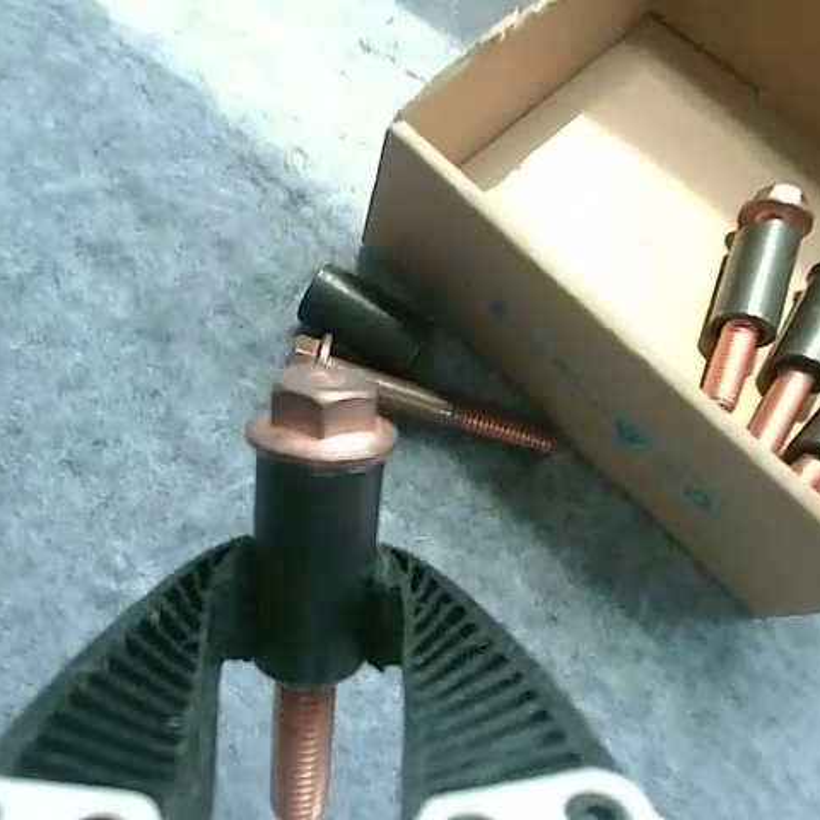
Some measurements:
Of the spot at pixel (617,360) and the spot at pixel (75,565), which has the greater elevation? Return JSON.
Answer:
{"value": "spot at pixel (617,360)"}
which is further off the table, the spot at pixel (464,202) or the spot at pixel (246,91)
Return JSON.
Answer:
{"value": "spot at pixel (464,202)"}
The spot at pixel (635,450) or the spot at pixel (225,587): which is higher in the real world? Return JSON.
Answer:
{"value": "spot at pixel (225,587)"}
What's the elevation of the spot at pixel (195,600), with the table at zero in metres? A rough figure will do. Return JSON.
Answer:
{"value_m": 0.09}
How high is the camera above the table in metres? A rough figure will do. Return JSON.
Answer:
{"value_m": 0.20}
